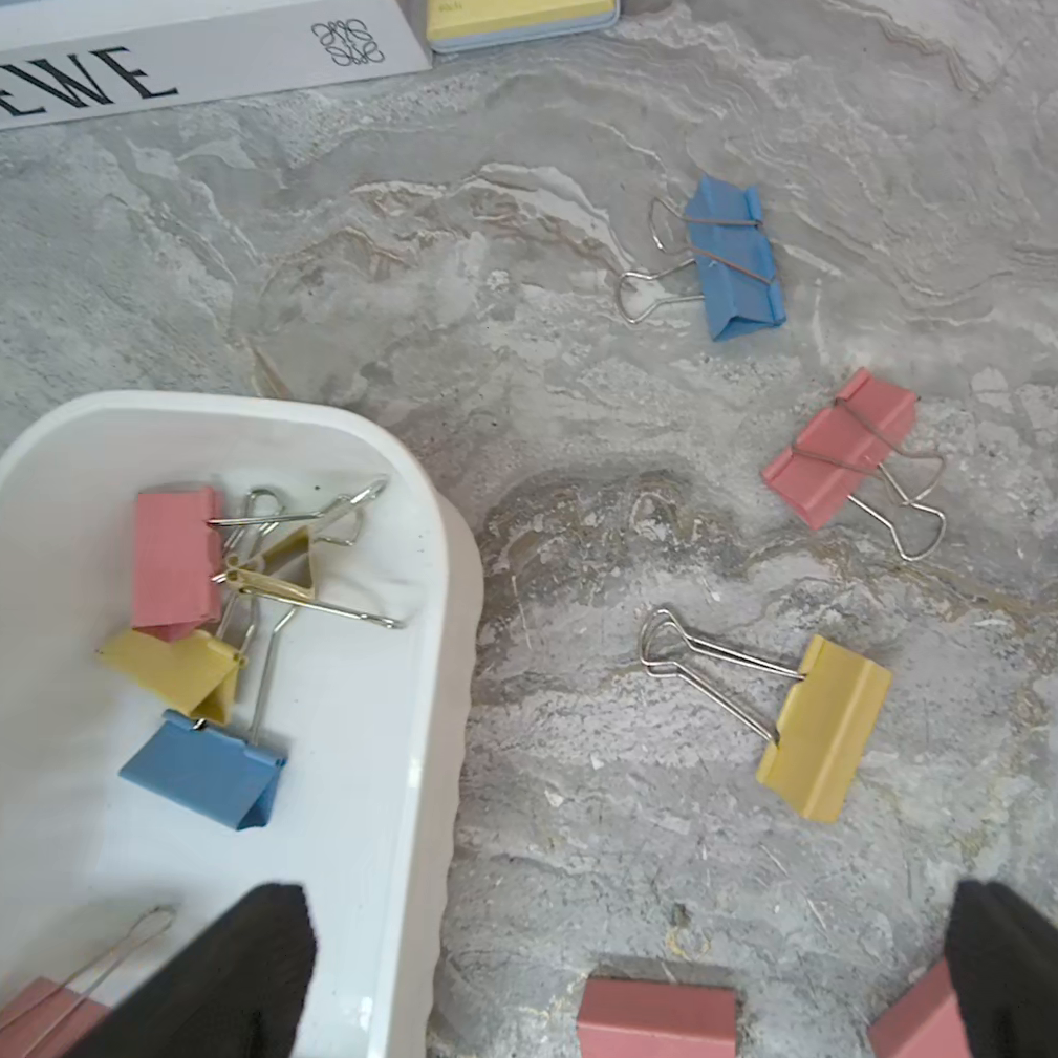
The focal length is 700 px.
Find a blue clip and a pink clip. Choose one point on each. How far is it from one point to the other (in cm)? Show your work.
Blue clip: pixel (196, 765), depth: about 25.6 cm
Pink clip: pixel (175, 595), depth: about 25.3 cm
Gap across the image: about 5.9 cm
Depth gap = 25.6 - 25.3 = 0.3 cm
Distance = sqrt(gap across the image^2 + depth gap^2) = sqrt(5.9^2 + 0.3^2) = 5.9 cm
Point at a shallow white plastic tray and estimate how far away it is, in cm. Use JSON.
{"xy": [42, 844], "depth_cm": 24.8}
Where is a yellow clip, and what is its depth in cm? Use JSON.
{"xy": [189, 669], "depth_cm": 25.2}
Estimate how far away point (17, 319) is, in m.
0.312
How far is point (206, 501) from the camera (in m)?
0.265
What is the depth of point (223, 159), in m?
0.308
